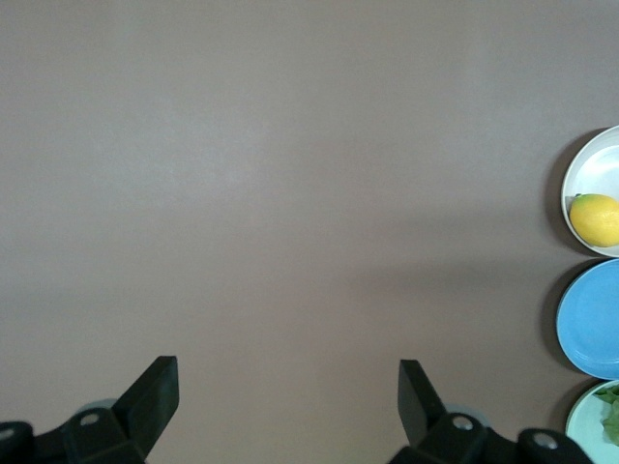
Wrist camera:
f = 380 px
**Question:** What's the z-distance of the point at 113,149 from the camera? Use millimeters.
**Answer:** 568 millimeters.

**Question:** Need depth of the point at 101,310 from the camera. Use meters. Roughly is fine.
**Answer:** 0.60 meters.

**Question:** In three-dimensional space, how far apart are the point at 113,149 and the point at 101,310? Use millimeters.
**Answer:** 256 millimeters.

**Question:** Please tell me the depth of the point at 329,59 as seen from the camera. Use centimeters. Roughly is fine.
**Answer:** 55 centimeters.

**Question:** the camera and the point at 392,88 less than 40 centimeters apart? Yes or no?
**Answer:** No.

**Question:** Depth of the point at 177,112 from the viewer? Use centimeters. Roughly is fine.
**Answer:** 56 centimeters.

